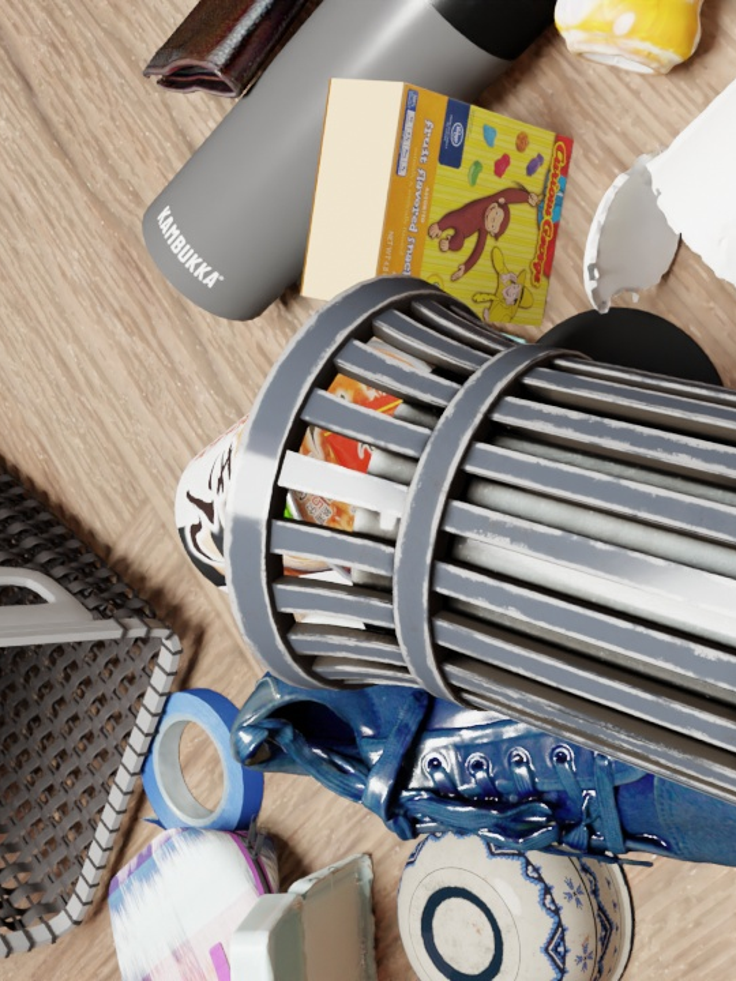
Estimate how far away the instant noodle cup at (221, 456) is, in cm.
62.5
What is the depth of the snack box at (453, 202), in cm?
55.3
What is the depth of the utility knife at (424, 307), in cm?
63.7
